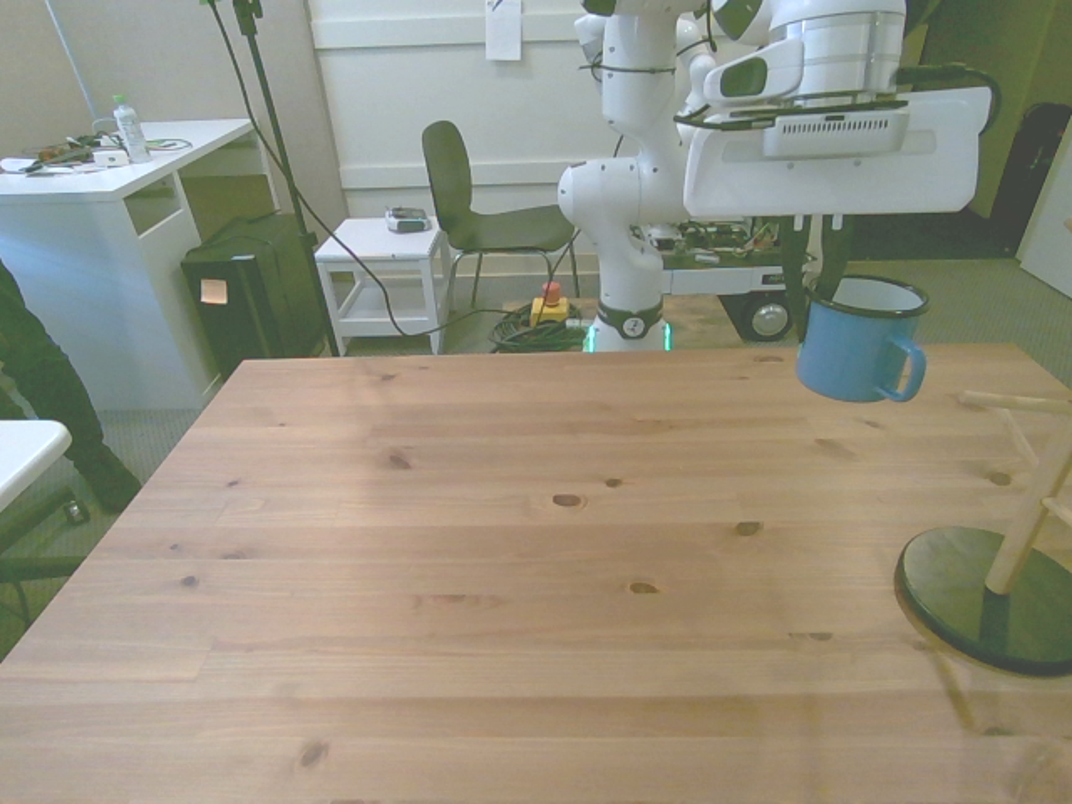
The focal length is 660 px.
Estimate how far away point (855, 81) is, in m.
0.43
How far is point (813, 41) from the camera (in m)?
0.43
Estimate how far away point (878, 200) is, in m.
0.47
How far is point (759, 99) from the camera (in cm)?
45.5
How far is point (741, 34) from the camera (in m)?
0.52
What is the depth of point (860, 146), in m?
0.46
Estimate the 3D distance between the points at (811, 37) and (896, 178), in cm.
11.4
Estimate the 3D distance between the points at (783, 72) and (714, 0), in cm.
13.7
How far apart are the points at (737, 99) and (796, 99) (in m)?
0.04
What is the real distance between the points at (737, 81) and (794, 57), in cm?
3.8
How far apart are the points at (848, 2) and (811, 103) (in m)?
0.06
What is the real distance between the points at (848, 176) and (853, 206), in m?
0.02
